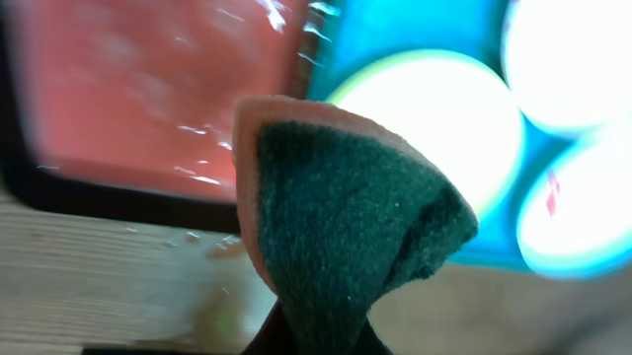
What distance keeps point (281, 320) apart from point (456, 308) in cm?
41.6

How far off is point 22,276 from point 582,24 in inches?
20.83

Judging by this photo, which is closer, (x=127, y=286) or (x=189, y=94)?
(x=189, y=94)

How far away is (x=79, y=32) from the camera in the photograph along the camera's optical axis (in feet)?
0.675

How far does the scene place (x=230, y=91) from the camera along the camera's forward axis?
0.237 metres

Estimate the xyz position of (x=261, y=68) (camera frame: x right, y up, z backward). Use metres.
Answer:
(-0.040, 0.079, -0.231)

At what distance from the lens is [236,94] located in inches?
9.40

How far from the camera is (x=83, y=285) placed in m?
0.320

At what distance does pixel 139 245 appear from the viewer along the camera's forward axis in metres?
0.303

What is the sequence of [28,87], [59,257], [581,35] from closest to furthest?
[28,87] < [581,35] < [59,257]

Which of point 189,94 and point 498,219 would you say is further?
point 498,219

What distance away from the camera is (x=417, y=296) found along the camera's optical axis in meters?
0.389

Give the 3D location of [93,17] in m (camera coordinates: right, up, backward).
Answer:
(-0.143, 0.103, -0.203)

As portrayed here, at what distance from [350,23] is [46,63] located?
0.679 feet

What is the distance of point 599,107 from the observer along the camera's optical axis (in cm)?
27.4

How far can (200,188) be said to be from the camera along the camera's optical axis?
0.275 m

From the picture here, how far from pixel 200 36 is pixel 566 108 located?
0.987 feet
